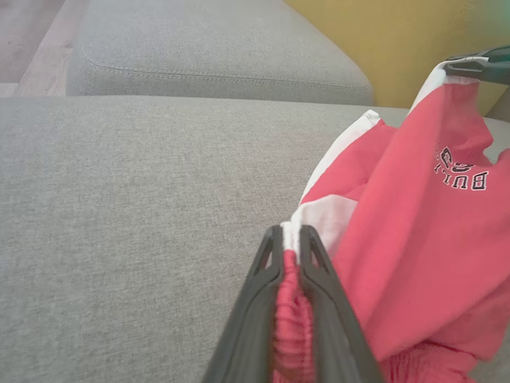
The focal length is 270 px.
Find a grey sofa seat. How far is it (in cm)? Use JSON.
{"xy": [215, 48], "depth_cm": 43.5}
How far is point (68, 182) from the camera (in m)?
0.16
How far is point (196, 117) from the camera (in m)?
0.25
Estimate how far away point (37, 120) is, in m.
0.20
